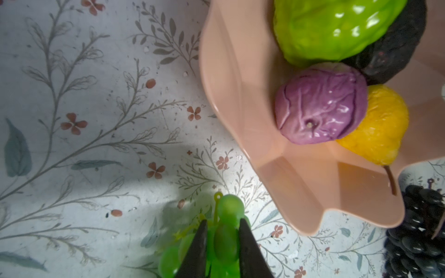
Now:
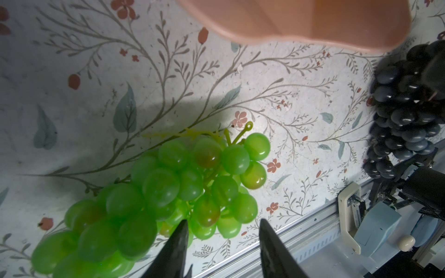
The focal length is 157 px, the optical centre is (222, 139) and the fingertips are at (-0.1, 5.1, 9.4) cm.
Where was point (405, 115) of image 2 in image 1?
[415, 244]
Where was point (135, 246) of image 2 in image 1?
out of view
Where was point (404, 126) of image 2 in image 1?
[416, 254]
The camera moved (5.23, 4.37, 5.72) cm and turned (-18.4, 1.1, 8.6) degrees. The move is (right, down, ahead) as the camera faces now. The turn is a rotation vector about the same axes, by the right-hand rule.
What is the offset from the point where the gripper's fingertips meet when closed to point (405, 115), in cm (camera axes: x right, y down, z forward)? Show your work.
Match in image 1: (415, 244)
Lens distortion: small, but non-square pixels can throw off triangulation
Depth by eye: about 17.2 cm
Right of the camera: about 20.2 cm
Down from the camera: about -2.5 cm
Offset = (right, down, depth) - fingertips = (20.2, -2.5, 17.2) - (-0.1, 5.1, 9.4) = (20.3, -7.6, 7.8) cm
Between the fingers? no
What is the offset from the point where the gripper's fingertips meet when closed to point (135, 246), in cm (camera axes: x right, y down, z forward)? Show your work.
Match in image 1: out of view, so can't triangulate
Depth by eye: about 7.5 cm
Right of the camera: about -4.2 cm
Down from the camera: about 4.8 cm
Offset = (right, down, depth) - fingertips = (-4.2, 4.8, 7.5) - (-0.1, 5.1, 9.4) = (-4.1, -0.3, -1.9) cm
Between the fingers? maybe
